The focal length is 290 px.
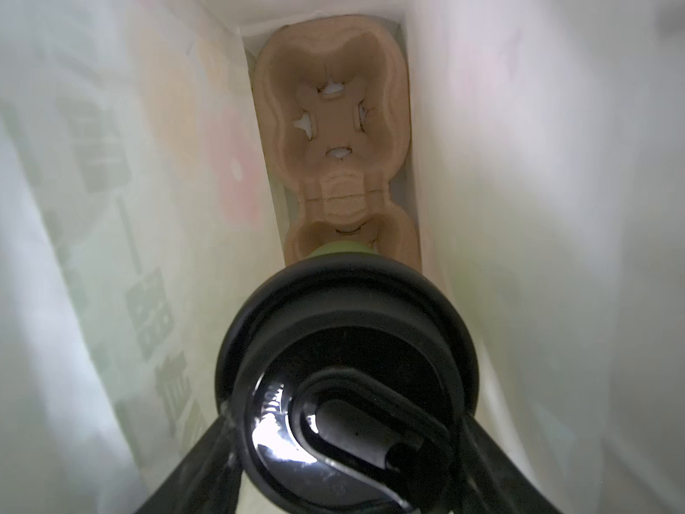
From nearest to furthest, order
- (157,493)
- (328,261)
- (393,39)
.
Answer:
(157,493), (328,261), (393,39)

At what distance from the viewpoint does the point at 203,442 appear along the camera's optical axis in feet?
0.246

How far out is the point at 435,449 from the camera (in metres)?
0.076

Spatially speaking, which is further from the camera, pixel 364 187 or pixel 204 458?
pixel 364 187

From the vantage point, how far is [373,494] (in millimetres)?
81

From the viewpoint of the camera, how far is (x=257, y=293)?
0.086 metres

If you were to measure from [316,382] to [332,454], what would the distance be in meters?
0.019

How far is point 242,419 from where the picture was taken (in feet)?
0.256

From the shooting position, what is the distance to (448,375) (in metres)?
0.080

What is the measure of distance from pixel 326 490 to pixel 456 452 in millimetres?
38

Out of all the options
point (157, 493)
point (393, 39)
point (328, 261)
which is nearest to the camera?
point (157, 493)

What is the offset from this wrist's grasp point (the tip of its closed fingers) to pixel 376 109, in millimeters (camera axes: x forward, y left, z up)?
(103, -24, 145)

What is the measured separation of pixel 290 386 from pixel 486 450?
0.171ft

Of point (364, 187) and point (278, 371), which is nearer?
point (278, 371)

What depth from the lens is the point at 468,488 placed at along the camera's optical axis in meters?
0.078

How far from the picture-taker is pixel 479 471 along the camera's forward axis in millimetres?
71

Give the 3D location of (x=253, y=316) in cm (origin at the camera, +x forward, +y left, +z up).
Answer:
(8.7, 2.7, -1.7)

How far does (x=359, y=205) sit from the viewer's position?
0.706ft

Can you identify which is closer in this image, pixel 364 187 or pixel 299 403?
pixel 299 403

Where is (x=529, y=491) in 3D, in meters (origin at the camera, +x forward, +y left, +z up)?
(0.062, -0.040, -0.046)

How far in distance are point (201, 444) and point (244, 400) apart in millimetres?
14

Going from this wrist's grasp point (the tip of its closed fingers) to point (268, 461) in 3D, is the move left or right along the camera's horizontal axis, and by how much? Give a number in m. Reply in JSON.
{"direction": "left", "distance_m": 0.020}

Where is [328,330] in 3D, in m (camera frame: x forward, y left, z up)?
(0.080, 0.004, -0.019)

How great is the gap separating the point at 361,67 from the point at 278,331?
18.5 centimetres

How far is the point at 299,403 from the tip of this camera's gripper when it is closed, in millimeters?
25

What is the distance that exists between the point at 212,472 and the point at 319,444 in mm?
27

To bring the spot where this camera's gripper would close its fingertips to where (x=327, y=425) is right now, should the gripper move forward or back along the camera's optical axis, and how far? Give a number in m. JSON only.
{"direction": "back", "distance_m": 0.017}
